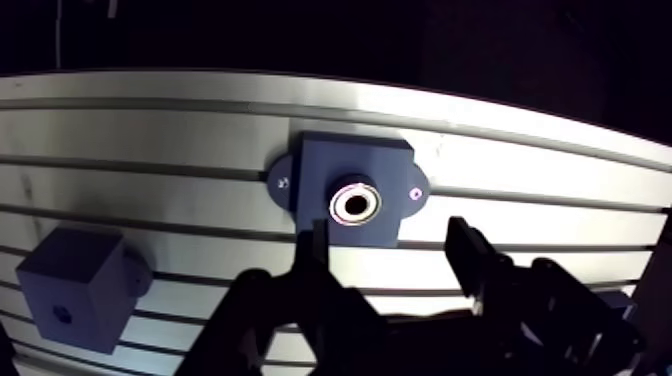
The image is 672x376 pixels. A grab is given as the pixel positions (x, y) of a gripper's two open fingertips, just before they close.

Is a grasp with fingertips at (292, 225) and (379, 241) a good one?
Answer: No

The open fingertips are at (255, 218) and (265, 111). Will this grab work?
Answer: No

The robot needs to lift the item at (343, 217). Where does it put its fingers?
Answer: [[334, 241], [338, 125]]

